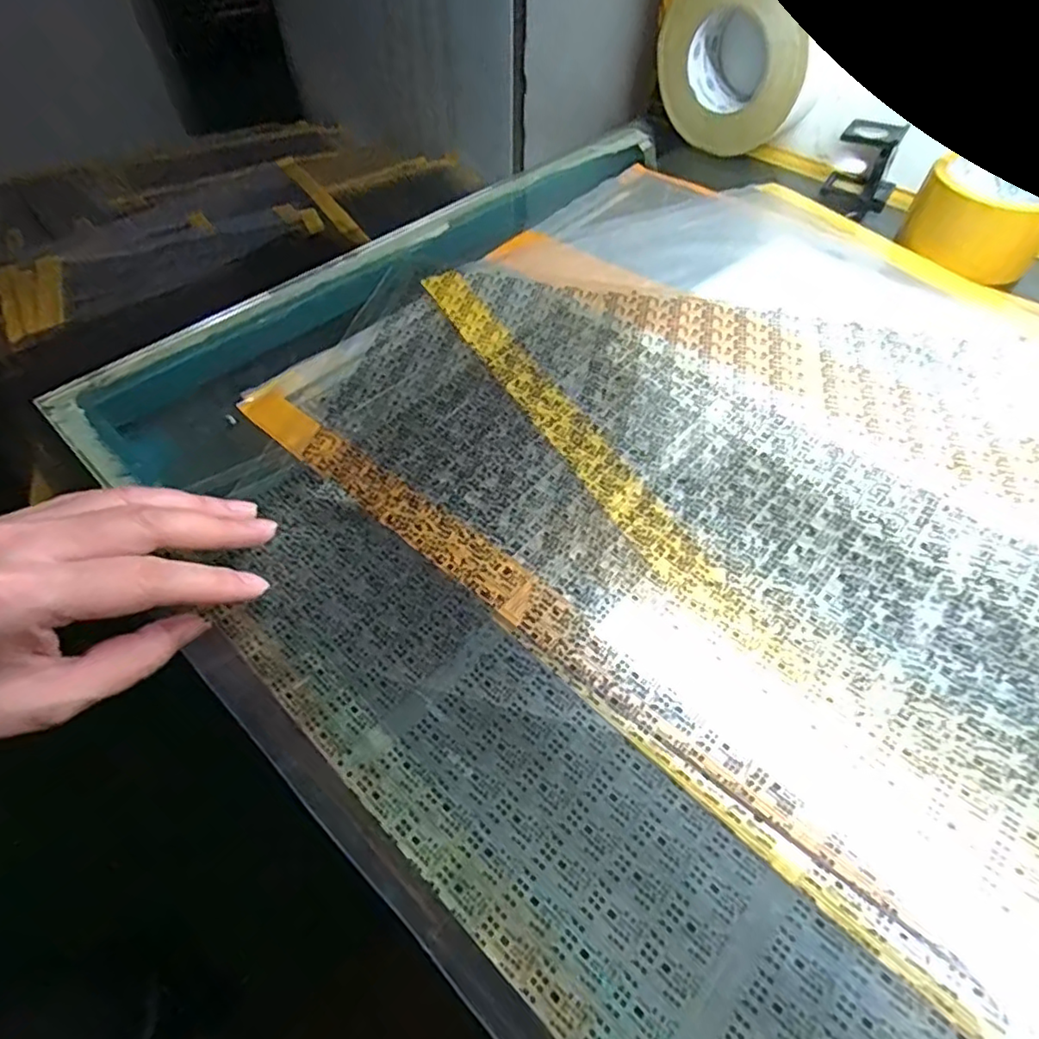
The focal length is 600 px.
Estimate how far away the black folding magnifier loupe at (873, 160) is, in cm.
51.7
